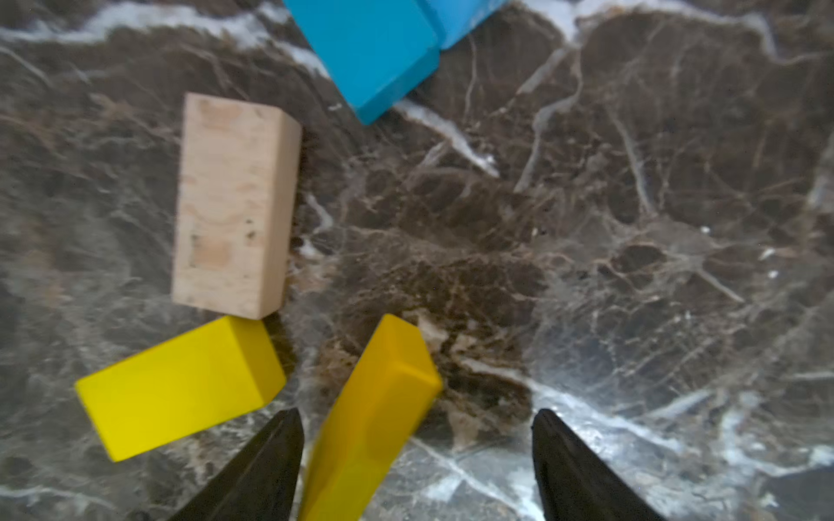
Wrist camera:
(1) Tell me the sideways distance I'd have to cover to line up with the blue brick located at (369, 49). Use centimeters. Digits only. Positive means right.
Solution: -1.2
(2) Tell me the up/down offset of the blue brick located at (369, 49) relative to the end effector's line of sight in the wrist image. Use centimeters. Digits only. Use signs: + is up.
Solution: 10.0
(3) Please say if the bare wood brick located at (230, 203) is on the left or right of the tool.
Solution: left
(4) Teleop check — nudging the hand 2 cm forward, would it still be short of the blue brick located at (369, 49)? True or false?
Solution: True.
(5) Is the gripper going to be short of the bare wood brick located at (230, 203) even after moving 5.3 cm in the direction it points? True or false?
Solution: False.
